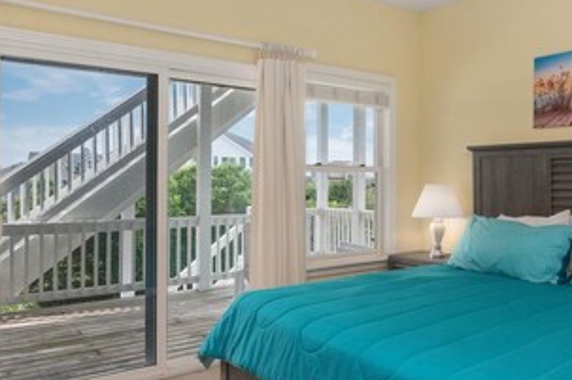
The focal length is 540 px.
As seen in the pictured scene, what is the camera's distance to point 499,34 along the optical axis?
3.97 metres

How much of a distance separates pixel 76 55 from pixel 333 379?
96.8 inches

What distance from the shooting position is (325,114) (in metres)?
4.44

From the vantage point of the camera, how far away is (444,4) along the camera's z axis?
4.45m

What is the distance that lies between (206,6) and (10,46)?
119 centimetres

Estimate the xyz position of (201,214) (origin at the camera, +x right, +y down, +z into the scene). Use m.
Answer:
(-0.73, 0.22, 5.16)

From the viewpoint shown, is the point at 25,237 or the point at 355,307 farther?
the point at 25,237

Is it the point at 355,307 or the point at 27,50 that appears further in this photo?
the point at 27,50

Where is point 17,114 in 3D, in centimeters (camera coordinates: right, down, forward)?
(-158, -47, 361)

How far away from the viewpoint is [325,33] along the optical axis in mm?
4243

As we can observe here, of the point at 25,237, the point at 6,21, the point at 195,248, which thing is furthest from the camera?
the point at 195,248

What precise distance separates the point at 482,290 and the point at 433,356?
1.09 meters

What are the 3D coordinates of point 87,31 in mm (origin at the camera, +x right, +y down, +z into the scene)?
(-1131, -945, 3423)

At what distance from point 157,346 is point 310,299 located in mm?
1546

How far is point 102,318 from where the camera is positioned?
4.53 m

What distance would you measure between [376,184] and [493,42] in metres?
1.54

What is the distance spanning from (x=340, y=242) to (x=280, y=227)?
3.14 feet

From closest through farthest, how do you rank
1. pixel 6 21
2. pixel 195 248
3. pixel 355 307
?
pixel 355 307, pixel 6 21, pixel 195 248

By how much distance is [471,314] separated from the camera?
2.24 meters

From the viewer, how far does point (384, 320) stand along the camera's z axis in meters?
2.20

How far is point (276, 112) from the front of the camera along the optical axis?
152 inches

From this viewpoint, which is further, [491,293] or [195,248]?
[195,248]

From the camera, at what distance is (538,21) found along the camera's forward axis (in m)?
3.65
